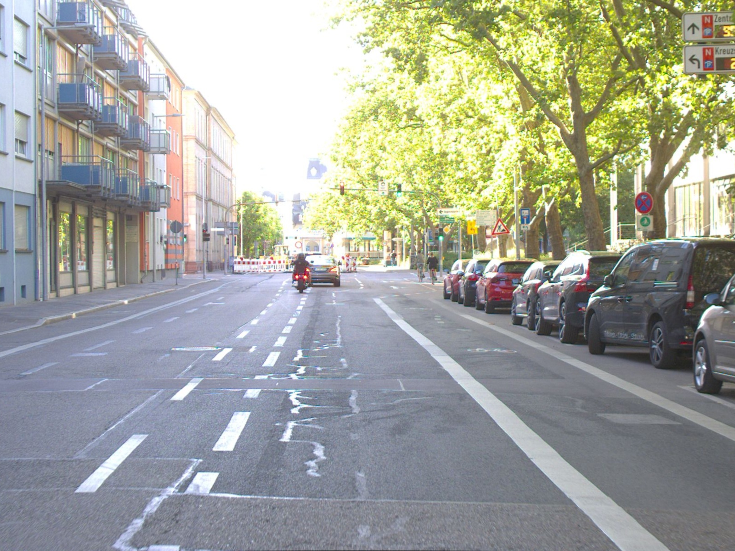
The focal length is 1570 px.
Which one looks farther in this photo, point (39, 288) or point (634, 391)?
point (39, 288)

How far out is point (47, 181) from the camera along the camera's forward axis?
4864cm

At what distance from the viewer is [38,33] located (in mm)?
47949

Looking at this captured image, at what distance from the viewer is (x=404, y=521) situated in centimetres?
879

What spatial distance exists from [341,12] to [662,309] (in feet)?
113

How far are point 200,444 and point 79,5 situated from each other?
43.7m

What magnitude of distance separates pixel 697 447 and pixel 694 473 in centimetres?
153

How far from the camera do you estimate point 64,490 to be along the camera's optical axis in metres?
9.78

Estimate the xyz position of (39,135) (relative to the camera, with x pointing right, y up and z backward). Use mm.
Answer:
(-10114, 4274, -48369)

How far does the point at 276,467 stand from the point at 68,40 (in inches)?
1765

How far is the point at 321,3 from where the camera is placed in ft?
178

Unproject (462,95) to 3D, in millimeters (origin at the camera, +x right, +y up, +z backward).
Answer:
(4322, 8121, -71340)

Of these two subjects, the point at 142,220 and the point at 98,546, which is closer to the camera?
the point at 98,546

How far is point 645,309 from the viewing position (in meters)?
22.1

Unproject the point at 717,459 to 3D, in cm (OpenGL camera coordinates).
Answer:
(260, -136, -1171)

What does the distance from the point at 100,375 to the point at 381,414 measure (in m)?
5.21

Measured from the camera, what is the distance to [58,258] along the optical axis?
51502 millimetres

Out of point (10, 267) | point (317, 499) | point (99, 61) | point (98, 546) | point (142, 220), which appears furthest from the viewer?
point (142, 220)

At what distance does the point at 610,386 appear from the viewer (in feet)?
58.2

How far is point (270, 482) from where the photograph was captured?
10.2 m

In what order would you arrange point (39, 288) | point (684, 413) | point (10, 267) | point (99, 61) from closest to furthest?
point (684, 413) → point (10, 267) → point (39, 288) → point (99, 61)

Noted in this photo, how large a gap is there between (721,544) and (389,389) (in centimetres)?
875

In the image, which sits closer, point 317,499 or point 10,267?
point 317,499
